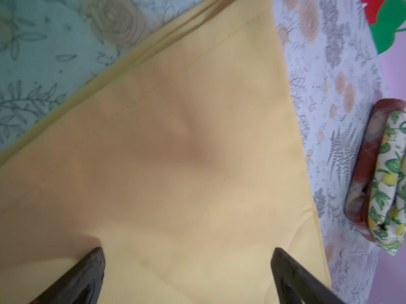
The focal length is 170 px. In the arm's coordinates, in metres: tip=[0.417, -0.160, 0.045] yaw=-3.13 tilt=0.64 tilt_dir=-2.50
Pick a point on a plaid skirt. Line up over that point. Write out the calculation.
Plaid skirt: at (363, 157)
Where the gripper would land: (163, 231)
Error right in the picture ≈ 0.366 m
Error up in the picture ≈ 0.032 m
Picture right, in the arm's axes = (cos(yaw), sin(yaw)) = (cos(-3.13), sin(-3.13)) = (-1.000, -0.012)
Picture up, in the arm's axes = (-sin(yaw), cos(yaw)) = (0.012, -1.000)
Move = error right × picture right + error up × picture up = 0.366 × (-1.000, -0.012) + 0.032 × (0.012, -1.000) = (-0.366, -0.036) m
Goal = tip + move = (0.417, -0.160) + (-0.366, -0.036) = (0.051, -0.196) m
Length of the move = √((-0.366)² + (-0.036)²) = 0.368 m
Lined up before the move (within 0.02 m)? 0.368 ≥ 0.02, so no
